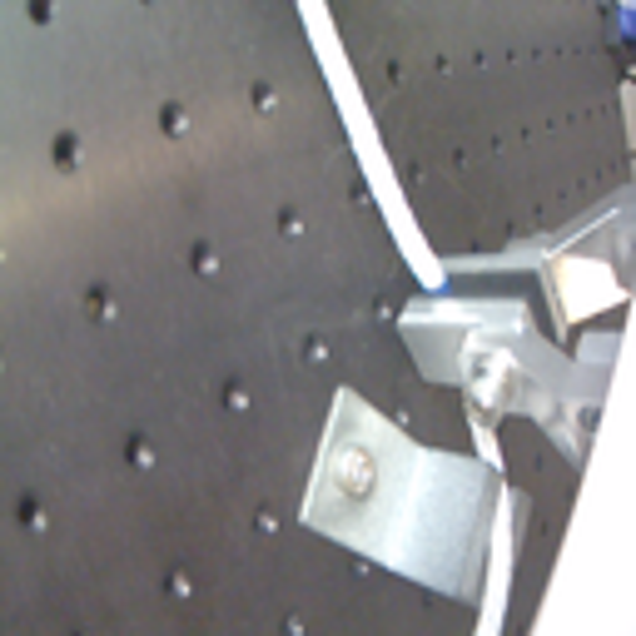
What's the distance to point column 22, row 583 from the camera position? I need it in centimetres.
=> 8.8 cm
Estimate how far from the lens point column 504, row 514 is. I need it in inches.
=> 5.6 in
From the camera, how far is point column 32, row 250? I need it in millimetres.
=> 91 mm
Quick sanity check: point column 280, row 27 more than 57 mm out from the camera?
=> Yes
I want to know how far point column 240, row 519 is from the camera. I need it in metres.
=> 0.118 m
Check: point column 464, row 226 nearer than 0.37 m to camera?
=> Yes
